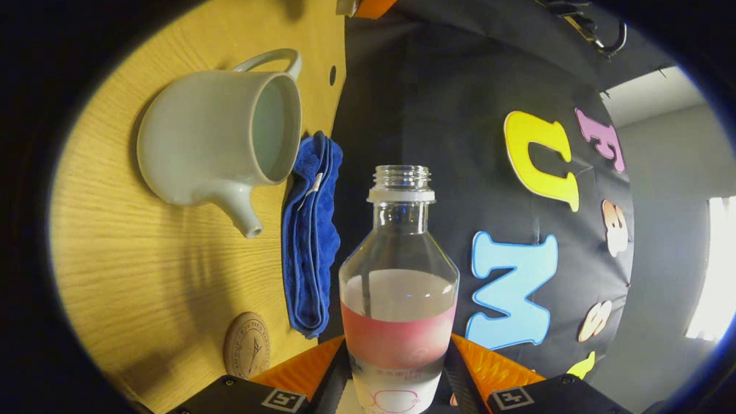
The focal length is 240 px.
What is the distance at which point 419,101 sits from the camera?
605mm

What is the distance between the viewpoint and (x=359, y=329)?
0.294 ft

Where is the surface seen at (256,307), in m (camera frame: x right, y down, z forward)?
(-0.116, 0.109, 0.197)

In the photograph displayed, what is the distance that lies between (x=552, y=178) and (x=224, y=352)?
840 millimetres

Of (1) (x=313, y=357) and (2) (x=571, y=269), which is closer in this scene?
(1) (x=313, y=357)

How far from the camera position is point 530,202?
0.534 metres

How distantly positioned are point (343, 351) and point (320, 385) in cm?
4.0

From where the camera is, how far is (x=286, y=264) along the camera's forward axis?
279 mm

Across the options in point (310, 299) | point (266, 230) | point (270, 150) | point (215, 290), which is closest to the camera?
point (270, 150)

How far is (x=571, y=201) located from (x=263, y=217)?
0.825m

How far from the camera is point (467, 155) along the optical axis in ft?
1.821

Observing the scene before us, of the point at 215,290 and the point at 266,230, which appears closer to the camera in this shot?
the point at 215,290

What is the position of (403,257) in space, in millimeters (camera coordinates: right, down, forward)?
(14, 23, 92)

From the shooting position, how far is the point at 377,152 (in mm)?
555

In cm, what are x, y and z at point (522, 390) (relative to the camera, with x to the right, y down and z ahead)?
(5.5, 7.4, 4.5)

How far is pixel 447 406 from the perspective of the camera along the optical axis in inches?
15.54

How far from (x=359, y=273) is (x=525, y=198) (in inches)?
24.42

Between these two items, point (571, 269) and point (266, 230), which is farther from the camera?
point (571, 269)

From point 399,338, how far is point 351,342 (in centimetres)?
2.9

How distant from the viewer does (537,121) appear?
0.609m

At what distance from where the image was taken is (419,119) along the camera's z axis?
58.5cm

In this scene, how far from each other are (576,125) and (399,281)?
3.628 feet

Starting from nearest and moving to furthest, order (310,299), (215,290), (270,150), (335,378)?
(335,378)
(270,150)
(215,290)
(310,299)
